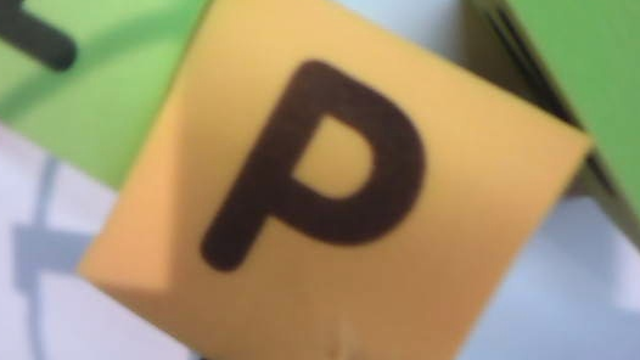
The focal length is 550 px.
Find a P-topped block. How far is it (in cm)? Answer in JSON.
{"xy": [333, 195], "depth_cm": 7.0}
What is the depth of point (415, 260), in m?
0.068
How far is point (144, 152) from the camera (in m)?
0.075
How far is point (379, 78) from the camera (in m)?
0.068
